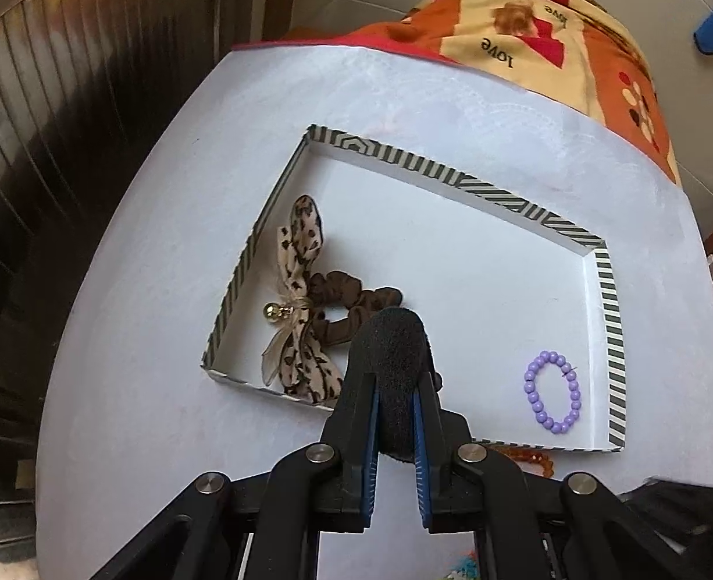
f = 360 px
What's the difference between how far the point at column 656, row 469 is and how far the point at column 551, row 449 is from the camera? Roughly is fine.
0.04 metres
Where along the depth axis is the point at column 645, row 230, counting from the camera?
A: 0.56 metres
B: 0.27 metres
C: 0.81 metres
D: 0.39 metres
D
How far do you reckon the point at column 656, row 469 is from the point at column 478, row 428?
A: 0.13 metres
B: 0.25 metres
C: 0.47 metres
B
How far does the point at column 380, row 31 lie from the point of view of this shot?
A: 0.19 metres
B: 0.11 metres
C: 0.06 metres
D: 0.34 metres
D
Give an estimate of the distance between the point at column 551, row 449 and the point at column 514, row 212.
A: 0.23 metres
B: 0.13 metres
A
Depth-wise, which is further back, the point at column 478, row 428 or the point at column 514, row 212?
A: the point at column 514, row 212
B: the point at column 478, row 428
A
